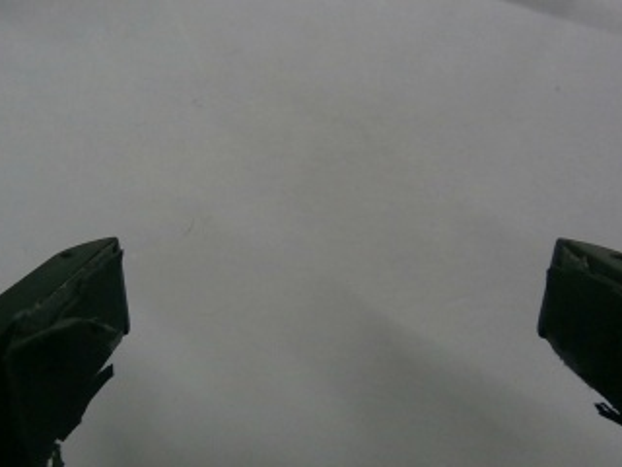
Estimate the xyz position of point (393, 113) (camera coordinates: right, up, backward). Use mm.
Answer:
(35, 51, -182)

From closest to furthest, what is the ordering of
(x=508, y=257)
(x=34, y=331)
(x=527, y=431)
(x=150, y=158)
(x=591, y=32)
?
(x=34, y=331), (x=527, y=431), (x=508, y=257), (x=150, y=158), (x=591, y=32)

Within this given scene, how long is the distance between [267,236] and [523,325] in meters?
0.10

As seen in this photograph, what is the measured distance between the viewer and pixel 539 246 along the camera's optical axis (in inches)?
6.18

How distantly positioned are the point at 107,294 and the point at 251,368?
72 millimetres

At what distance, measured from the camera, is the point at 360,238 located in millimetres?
160

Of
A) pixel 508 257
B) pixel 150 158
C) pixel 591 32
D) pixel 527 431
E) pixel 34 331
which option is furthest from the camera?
pixel 591 32

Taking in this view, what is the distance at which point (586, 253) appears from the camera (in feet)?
0.26

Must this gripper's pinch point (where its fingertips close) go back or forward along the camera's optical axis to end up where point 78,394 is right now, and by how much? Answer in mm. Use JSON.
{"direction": "back", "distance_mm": 43}

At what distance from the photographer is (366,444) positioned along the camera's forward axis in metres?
0.13

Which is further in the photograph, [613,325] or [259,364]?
[259,364]

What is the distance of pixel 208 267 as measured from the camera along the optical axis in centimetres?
15.6

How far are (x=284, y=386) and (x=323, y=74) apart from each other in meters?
0.13

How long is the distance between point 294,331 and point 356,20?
0.15 m

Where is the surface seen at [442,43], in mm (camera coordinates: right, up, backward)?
(60, 87, -197)

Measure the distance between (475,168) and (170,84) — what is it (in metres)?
0.14

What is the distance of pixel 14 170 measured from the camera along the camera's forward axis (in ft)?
0.58

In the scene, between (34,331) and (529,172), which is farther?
(529,172)

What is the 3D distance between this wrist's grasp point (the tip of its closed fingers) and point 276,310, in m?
0.04

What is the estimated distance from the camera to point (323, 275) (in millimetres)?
154

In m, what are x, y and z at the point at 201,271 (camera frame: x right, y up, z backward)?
(-0.041, -0.014, -0.156)

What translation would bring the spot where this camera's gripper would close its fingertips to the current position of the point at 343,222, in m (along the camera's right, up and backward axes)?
(0.009, 0.011, -0.049)

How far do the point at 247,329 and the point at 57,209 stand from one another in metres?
0.10

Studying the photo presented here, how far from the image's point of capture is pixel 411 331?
0.15m

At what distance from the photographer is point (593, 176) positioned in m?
0.17

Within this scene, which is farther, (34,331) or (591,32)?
(591,32)

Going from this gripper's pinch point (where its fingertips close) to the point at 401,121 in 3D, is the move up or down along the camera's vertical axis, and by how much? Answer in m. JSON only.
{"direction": "up", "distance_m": 0.054}
